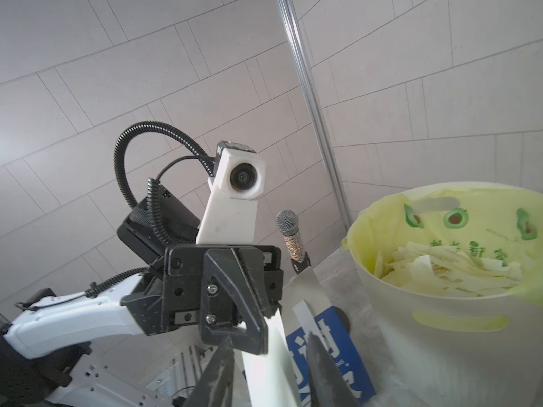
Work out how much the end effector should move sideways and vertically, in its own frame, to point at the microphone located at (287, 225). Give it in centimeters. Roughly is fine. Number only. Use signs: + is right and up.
3, -14
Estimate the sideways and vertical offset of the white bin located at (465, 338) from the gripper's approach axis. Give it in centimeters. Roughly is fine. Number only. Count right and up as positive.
23, -16
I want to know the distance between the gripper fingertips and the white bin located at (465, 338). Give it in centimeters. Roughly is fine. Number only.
31
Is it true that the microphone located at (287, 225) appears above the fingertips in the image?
yes
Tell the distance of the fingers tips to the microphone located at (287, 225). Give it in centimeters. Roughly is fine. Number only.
39
